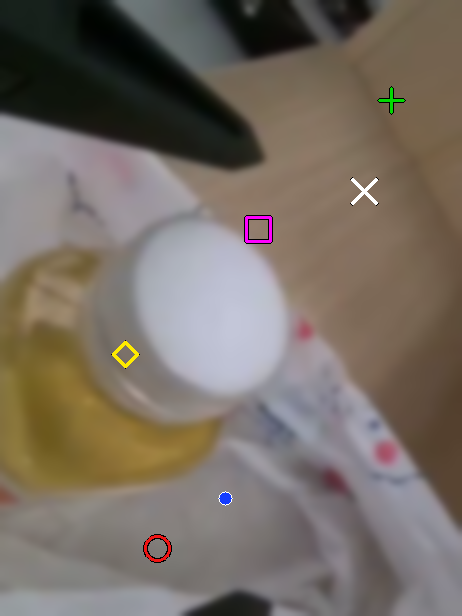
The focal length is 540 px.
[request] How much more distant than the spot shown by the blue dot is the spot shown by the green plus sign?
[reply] approximately 25.9 cm
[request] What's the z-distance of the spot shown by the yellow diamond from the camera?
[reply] approximately 10.7 cm
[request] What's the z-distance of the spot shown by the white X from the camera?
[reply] approximately 48.5 cm
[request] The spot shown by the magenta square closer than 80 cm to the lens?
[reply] yep
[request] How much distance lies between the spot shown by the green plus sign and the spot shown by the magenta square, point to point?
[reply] approximately 25.6 cm
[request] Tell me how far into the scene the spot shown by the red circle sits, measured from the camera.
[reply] approximately 24.6 cm
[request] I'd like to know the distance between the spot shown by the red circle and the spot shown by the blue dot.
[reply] approximately 4.8 cm
